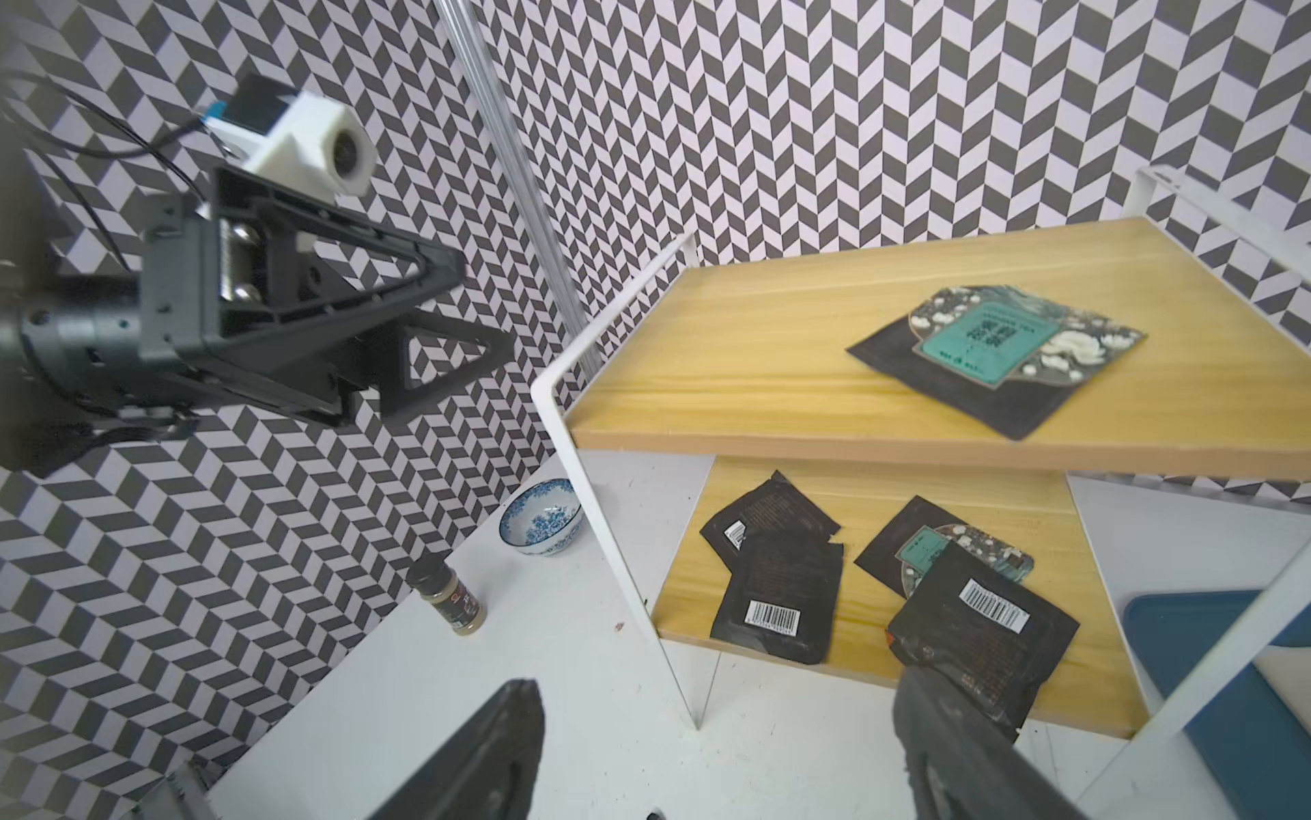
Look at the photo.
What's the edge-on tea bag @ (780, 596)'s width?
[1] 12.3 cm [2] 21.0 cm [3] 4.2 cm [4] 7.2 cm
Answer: [4] 7.2 cm
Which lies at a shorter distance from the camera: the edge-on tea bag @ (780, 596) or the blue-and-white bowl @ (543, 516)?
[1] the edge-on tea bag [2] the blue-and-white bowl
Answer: [1] the edge-on tea bag
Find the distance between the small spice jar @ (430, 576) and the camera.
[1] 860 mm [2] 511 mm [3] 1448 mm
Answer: [2] 511 mm
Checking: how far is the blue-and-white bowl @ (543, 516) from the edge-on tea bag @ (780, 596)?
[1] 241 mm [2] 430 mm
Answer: [2] 430 mm
